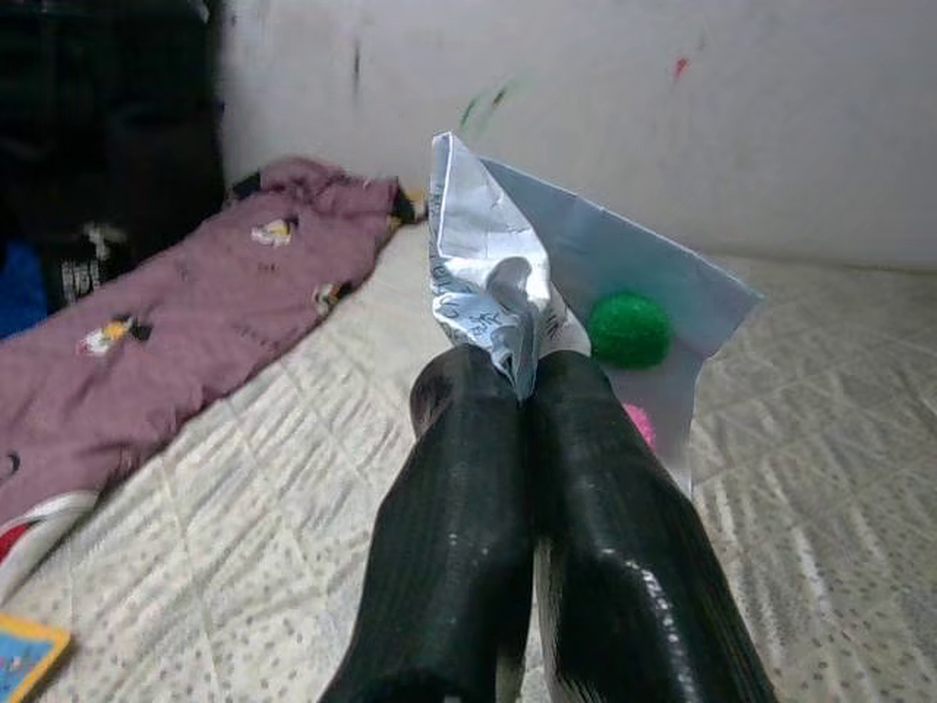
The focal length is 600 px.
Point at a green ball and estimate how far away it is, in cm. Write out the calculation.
Pixel: (631, 330)
Edges: (628, 292), (628, 369)
Size in the image = 369 - 292 = 77 px
Real size: about 1.8 cm
Distance = focal length * real size / size in the image = 600 * 1.8 / 77 = 14.0 cm
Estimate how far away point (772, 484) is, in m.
0.671
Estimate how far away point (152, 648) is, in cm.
48.6
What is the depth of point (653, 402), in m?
0.147
